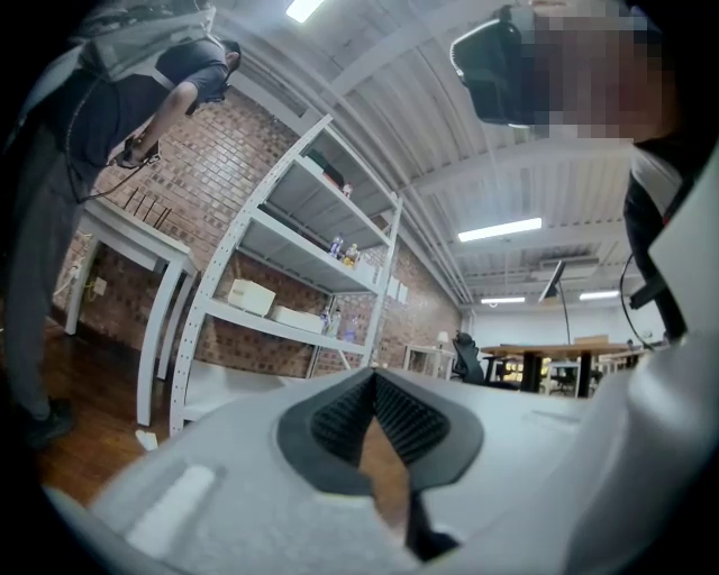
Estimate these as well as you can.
Operator: Work out how far point <281, 217> is from the camera's viewpoint.
1. 1.25 m
2. 5.03 m
3. 2.50 m
Robot: 1. 1.25 m
Operator: Camera distance of point <253, 258>?
1. 0.56 m
2. 1.13 m
Robot: 2. 1.13 m
Operator: Which one is closer to the lens, point <458, 155> or point <412, 362>, in this image?
1. point <412, 362>
2. point <458, 155>
Robot: 2. point <458, 155>
Operator: Quick one: depth of point <397, 180>?
1. 4.17 m
2. 1.01 m
3. 8.47 m
4. 2.05 m
Robot: 4. 2.05 m
